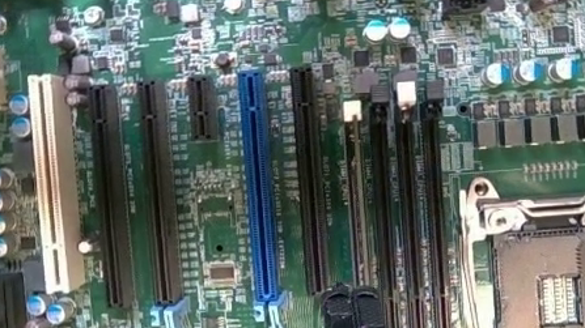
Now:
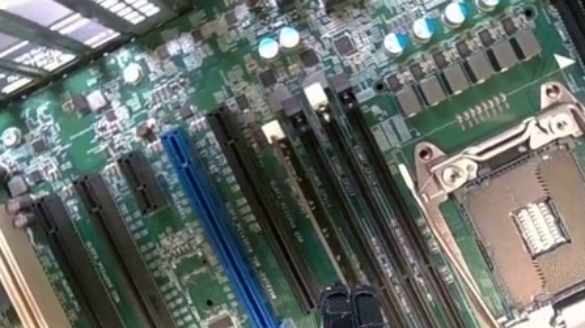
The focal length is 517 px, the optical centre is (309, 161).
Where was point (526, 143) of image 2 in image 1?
[579, 216]
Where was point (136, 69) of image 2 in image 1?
[239, 0]
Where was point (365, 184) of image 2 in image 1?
[414, 195]
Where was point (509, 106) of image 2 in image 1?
[576, 176]
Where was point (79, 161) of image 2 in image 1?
[149, 64]
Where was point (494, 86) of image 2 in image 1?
[570, 152]
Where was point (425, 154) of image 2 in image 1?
[480, 190]
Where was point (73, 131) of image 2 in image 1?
[155, 34]
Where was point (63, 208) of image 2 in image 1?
[116, 103]
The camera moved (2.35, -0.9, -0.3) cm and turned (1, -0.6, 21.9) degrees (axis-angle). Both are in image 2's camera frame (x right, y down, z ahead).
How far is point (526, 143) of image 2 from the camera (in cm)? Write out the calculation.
In image 1: (579, 216)
Lens distortion: small
Without the rotation = (579, 216) rotated by (-1, 0.6, -21.9) degrees = (589, 119)
Shift in x = 589 − 526 = 63 px
Pixels from centre = 589 − 309 = 280 px
Depth = (focal length × move right − pixels from centre × move ahead) / shift = (517 × 2.35 − 280 × (-0.3)) / 63 = (1214.95 − (-84)) / 63 = 1298.95 / 63 = 20.6 cm
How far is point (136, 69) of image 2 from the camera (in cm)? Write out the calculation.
In image 1: (239, 0)
Lens distortion: small
Without the rotation = (239, 0) rotated by (-1, 0.6, -21.9) degrees = (192, 46)
Shift in x = 192 − 136 = 56 px
Pixels from centre = 192 − 309 = -117 px
Depth = (focal length × move right − pixels from centre × move ahead) / shift = (517 × 2.35 − (-117) × (-0.3)) / 56 = (1214.95 − 35.1) / 56 = 1179.85 / 56 = 21.1 cm
